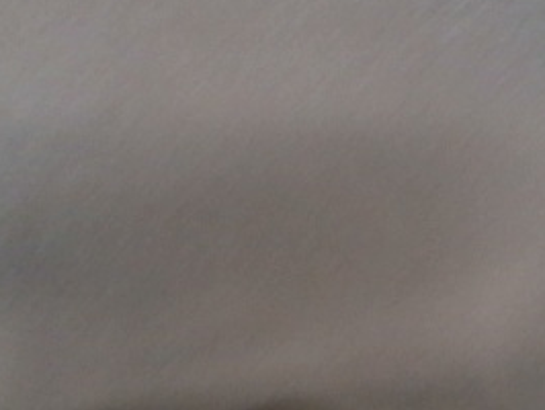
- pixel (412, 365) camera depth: 5.7 inches
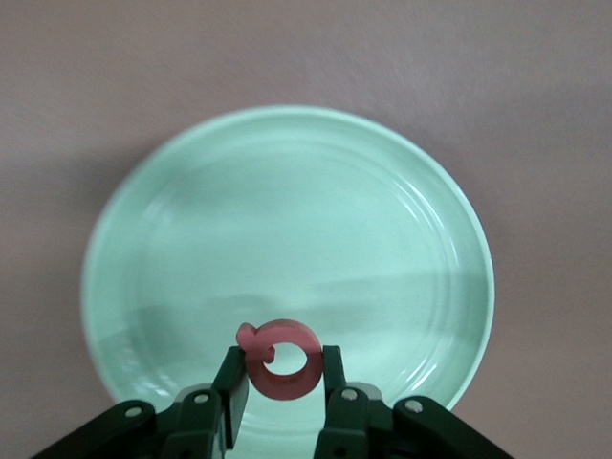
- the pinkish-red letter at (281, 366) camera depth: 8.0 inches
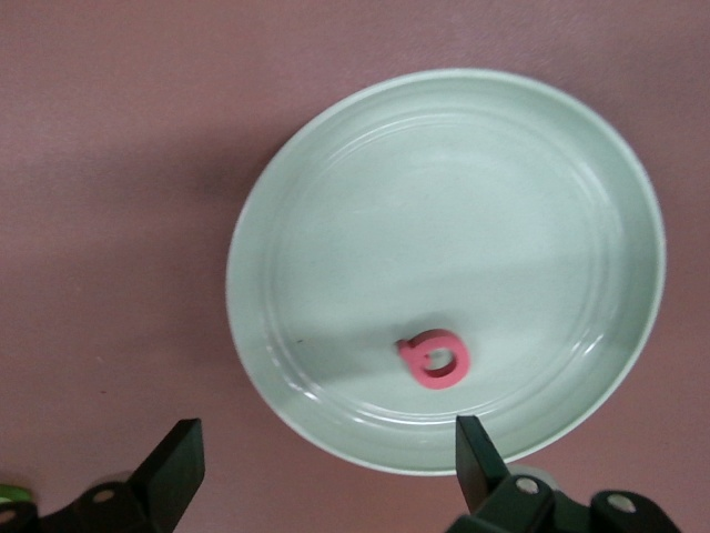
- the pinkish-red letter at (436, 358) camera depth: 9.0 inches
